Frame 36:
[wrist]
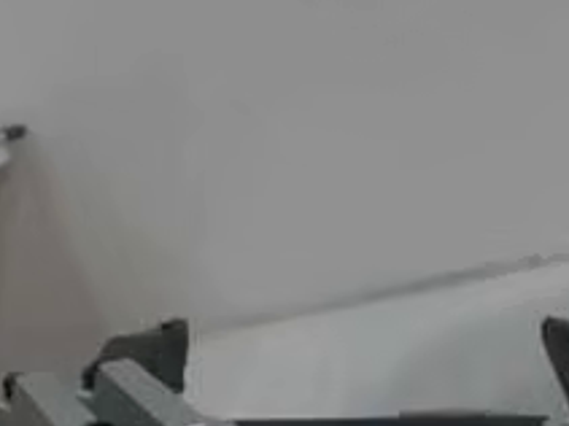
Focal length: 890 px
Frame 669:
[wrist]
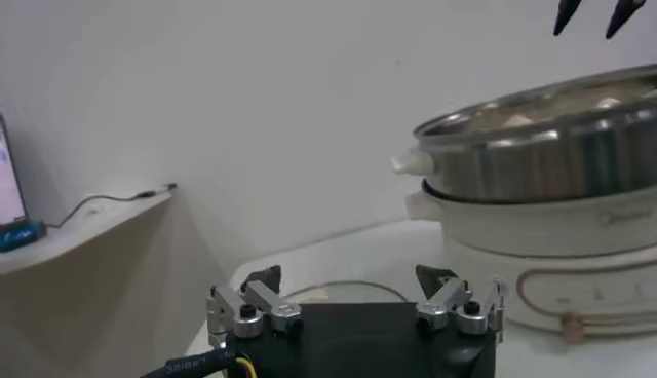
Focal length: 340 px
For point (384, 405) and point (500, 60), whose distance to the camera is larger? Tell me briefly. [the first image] Looks like point (500, 60).
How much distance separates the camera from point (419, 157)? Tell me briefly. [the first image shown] Estimated at 742 mm.
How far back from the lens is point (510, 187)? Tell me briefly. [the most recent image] Approximately 300 mm.
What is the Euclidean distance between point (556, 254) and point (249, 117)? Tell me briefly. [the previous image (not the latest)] Roughly 285 mm in a straight line.
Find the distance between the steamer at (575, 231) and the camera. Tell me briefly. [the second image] Approximately 283 mm.
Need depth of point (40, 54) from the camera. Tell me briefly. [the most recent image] Depth: 715 mm.
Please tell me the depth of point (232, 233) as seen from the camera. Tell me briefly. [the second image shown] 795 mm or so.
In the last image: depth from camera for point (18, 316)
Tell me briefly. It's about 885 mm away.
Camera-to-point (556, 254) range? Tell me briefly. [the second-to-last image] About 744 mm from the camera.
